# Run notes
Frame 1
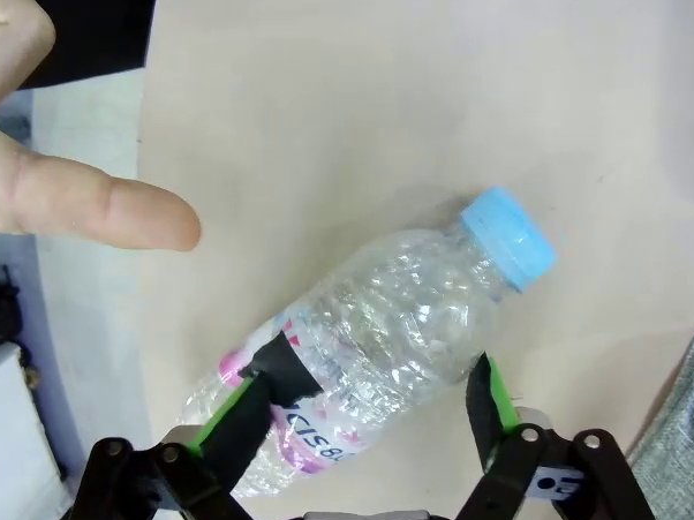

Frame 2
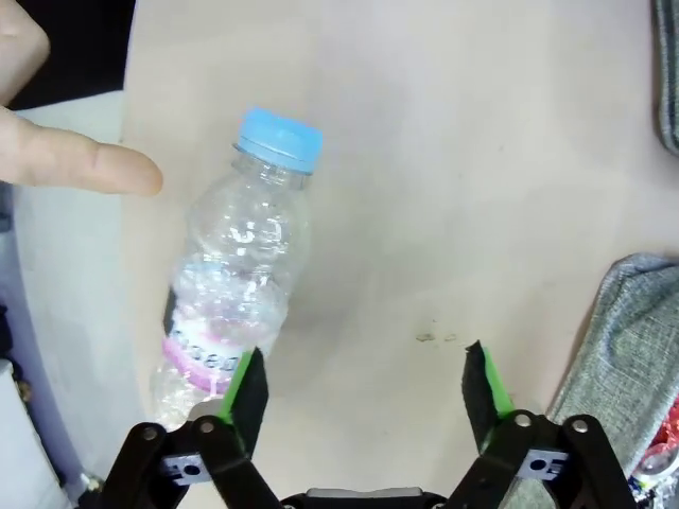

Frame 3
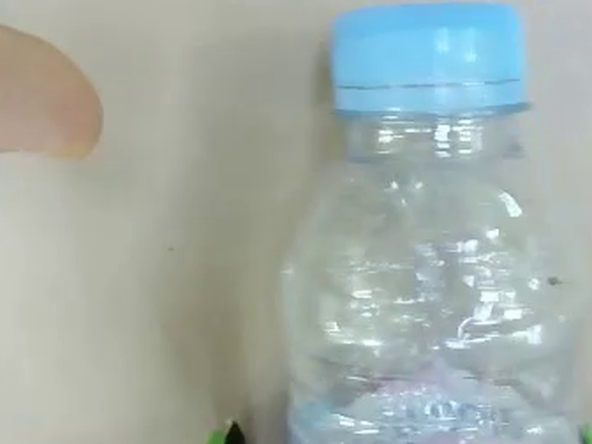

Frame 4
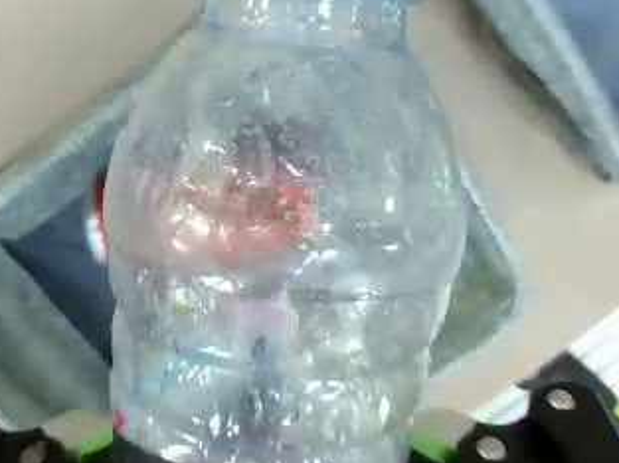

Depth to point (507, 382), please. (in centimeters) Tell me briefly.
About 49.3 cm.
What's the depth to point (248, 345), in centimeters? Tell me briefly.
Close to 9.4 cm.
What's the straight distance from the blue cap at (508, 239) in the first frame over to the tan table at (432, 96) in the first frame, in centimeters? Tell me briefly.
Estimated: 5.9 cm.
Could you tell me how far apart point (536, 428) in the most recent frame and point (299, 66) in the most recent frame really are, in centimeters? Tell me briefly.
roughly 7.1 cm
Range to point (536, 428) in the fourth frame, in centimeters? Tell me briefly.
11.4 cm from the camera.
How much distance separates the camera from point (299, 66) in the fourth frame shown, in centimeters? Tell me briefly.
Its depth is about 9.2 cm.
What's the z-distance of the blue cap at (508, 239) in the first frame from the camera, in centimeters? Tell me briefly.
Roughly 11.2 cm.
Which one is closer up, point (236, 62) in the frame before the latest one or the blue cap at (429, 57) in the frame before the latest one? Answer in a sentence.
The blue cap at (429, 57) in the frame before the latest one is closer to the camera.
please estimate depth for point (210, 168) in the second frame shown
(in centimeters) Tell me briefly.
Roughly 16.9 cm from the viewpoint.
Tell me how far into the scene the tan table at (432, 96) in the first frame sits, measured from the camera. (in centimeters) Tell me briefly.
It's 13.6 cm away.
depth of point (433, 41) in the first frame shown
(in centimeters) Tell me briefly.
It's about 13.0 cm away.
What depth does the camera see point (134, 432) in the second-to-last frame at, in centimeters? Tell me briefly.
It's about 15.1 cm away.
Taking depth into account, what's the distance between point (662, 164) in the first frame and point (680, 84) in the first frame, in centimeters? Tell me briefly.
Somewhere around 3.6 cm.
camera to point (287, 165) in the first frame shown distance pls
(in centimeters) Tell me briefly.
The depth is 15.1 cm.
